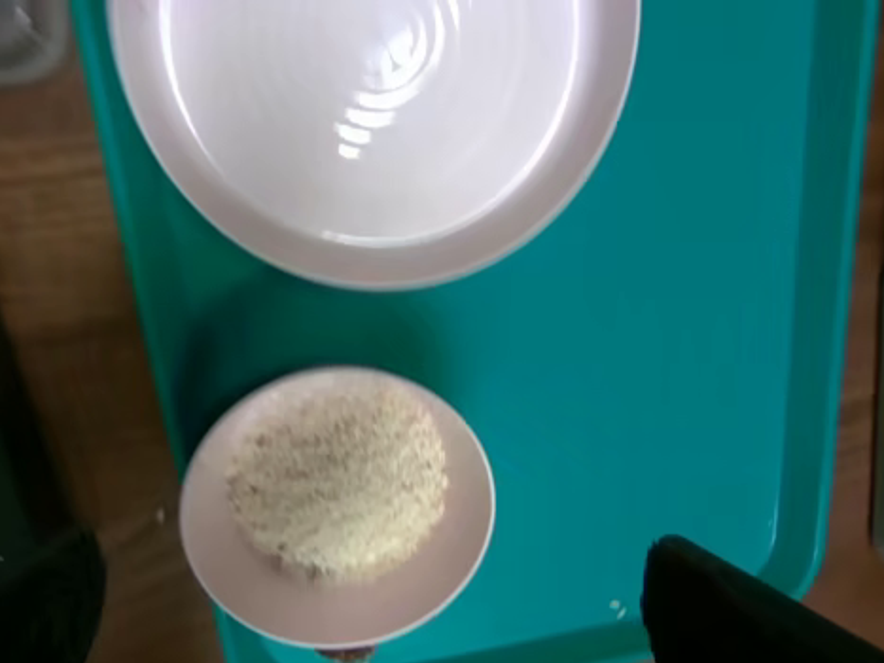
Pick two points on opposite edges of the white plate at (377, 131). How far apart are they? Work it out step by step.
Real span ≈ 17.0 cm
Edge pixels: (150, 144), (604, 144)
Apparent span = 604 - 150 = 454 px
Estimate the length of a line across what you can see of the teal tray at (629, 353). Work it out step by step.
Real span ≈ 30.8 cm
Edge pixels: (148, 340), (843, 340)
Apparent span = 843 - 148 = 695 px
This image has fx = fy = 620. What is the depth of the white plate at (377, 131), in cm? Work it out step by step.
Distance from the camera = focal length * real span / apparent span = 620 * 17.0 / 454 = 23.2 cm
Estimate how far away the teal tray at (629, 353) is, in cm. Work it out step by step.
Distance from the camera = focal length * real span / apparent span = 620 * 30.8 / 695 = 27.5 cm
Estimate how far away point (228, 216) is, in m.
0.230
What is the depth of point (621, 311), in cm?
27.8
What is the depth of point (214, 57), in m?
0.224
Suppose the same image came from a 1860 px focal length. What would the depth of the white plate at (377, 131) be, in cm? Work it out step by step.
Distance from the camera = focal length * real span / apparent span = 1860 * 17.0 / 454 = 69.6 cm
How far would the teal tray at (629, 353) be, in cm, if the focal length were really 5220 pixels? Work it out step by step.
Distance from the camera = focal length * real span / apparent span = 5220 * 30.8 / 695 = 231.3 cm
